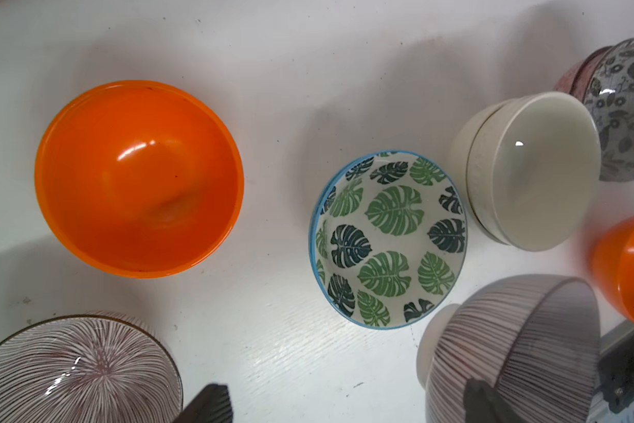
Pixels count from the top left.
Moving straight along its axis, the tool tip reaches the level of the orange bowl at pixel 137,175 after 167mm.
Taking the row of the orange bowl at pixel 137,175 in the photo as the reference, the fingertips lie below it.
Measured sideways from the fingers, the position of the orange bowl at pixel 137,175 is 151mm to the left.
